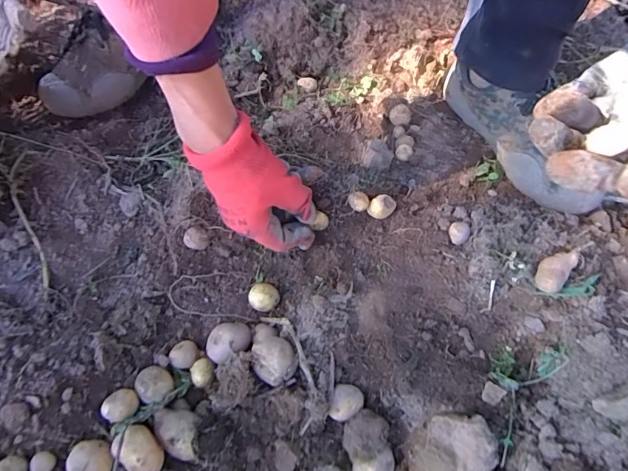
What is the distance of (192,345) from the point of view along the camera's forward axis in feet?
1.237

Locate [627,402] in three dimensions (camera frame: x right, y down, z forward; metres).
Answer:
(0.218, 0.116, 0.275)

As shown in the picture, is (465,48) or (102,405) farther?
(465,48)

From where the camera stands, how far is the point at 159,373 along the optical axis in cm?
35.4

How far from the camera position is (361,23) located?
51.7 cm

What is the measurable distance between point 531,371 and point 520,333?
3.5 cm

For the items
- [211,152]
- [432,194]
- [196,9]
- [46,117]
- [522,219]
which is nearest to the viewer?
[196,9]

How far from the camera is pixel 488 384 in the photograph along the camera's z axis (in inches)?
13.24

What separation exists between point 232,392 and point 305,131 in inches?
11.37

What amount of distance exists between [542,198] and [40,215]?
0.509m

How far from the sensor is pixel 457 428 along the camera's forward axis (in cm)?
31.8

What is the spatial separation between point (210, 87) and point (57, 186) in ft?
0.831

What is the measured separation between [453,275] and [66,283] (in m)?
0.363

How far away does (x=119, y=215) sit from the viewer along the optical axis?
17.15 inches

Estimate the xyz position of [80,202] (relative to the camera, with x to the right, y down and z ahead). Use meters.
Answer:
(-0.241, -0.034, 0.437)

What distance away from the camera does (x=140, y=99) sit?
53.2 centimetres

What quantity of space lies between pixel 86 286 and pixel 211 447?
0.194 m

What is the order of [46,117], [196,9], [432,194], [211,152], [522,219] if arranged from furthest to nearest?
[46,117] → [432,194] → [522,219] → [211,152] → [196,9]

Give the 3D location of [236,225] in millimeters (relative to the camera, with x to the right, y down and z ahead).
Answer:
(-65, -8, 348)

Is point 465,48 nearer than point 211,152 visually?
No

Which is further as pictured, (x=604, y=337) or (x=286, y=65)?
(x=286, y=65)

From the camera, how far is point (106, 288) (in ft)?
1.321

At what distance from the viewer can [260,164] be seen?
0.325 meters
